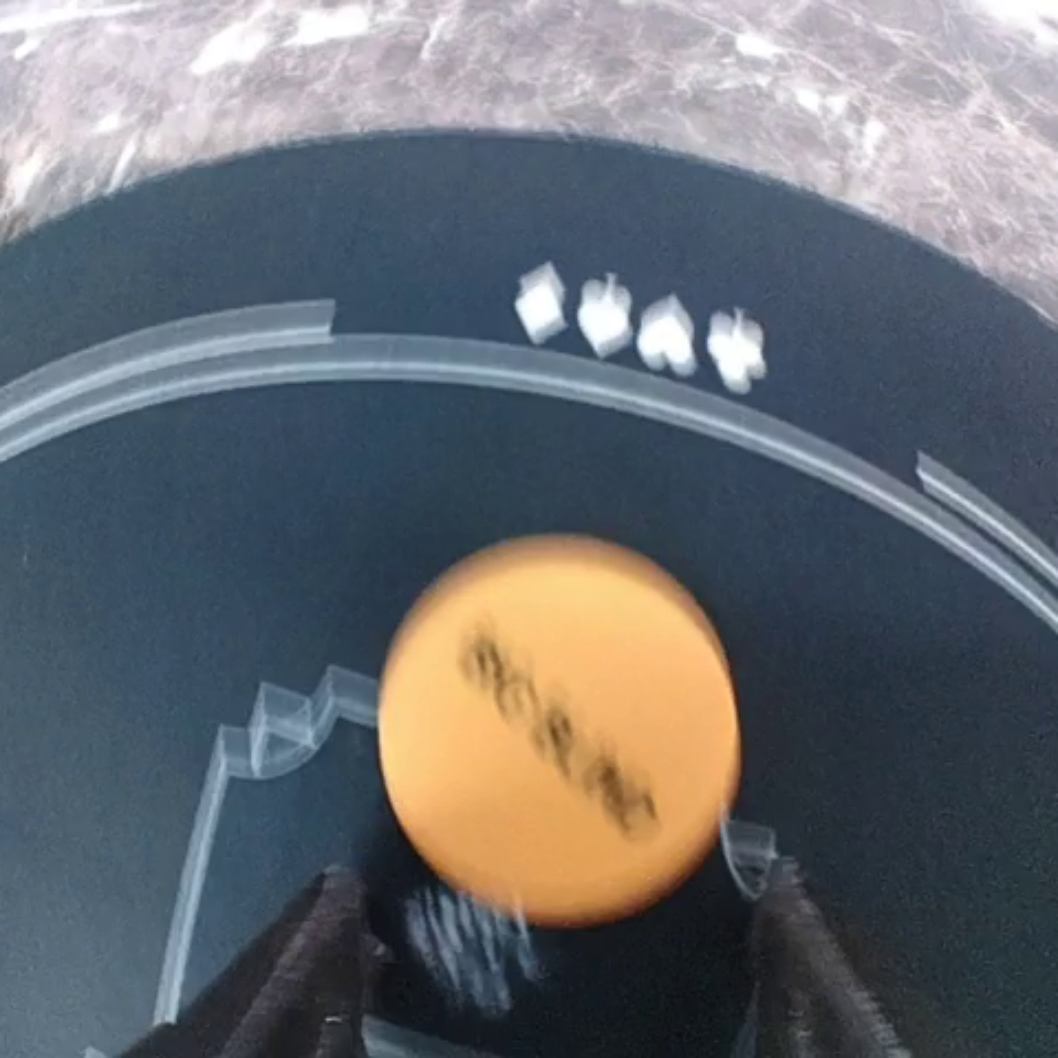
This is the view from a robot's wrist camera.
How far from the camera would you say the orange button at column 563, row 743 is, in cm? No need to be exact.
10 centimetres

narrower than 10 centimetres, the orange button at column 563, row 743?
Yes

